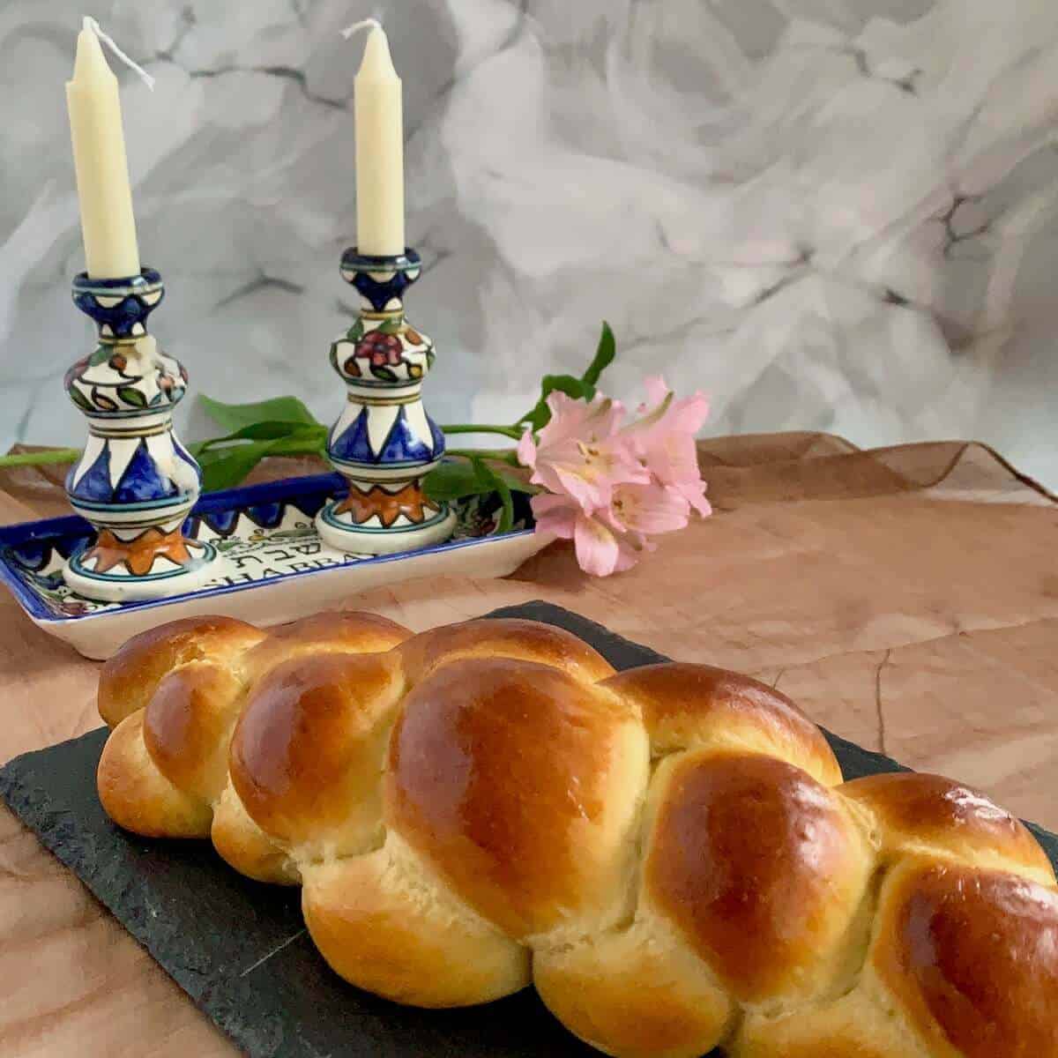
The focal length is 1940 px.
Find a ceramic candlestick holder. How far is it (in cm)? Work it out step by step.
Pixel: (132, 453)
Edges: (120, 281), (142, 599)
Span in the image = sqrt((142 - 120)^2 + (599 - 281)^2) = 319 px
Real span: about 12.0 cm
Depth = focal length * real span / span in the image = 1940 * 12.0 / 319 = 73.0 cm
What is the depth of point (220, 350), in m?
0.965
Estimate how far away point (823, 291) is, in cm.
106.0
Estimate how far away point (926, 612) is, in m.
0.779
